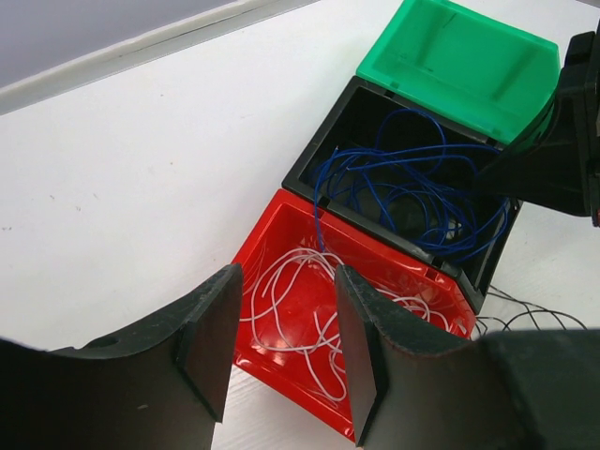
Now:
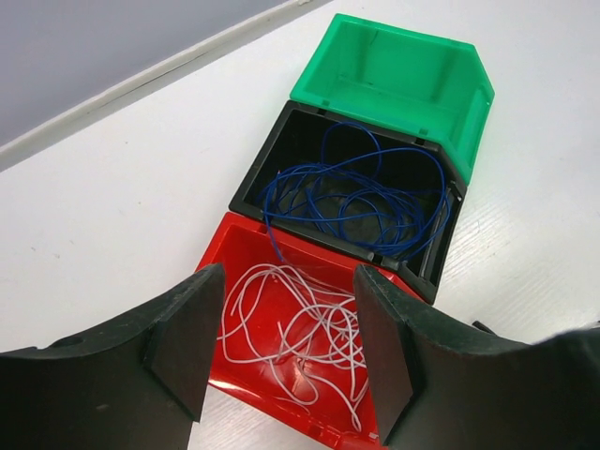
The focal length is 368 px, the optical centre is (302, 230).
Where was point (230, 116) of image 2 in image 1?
[276, 83]
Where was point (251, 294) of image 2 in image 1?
[286, 278]
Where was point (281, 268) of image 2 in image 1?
[324, 255]
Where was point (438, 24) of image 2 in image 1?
[507, 16]
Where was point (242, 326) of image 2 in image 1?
[273, 310]
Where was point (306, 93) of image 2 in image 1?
[374, 70]
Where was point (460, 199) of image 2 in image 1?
[516, 208]
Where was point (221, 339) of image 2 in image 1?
[250, 321]
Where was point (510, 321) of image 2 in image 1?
hidden
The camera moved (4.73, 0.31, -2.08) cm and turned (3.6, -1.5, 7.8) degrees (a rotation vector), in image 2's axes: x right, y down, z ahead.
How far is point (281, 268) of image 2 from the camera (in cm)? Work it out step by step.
In image 1: (324, 255)
Lens distortion: small
Without the rotation = (324, 255) rotated by (-3.6, 1.5, -7.8) degrees = (339, 274)
Disparity in x = 339 - 281 = 58 px
Pixels from centre = 339 - 302 = 37 px
Depth = (focal length · move right - pixels from centre · move ahead) / disparity = (368 · 4.73 - 37 · (-2.08)) / 58 = (1740.64 - (-76.96)) / 58 = 1817.6 / 58 = 31.3 cm
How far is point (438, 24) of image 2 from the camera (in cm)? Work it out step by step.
In image 1: (507, 16)
Lens distortion: small
Without the rotation = (507, 16) rotated by (-3.6, 1.5, -7.8) degrees = (483, 18)
Disparity in x = 483 - 438 = 45 px
Pixels from centre = 483 - 302 = 181 px
Depth = (focal length · move right - pixels from centre · move ahead) / disparity = (368 · 4.73 - 181 · (-2.08)) / 45 = (1740.64 - (-376.48)) / 45 = 2117.12 / 45 = 47.0 cm
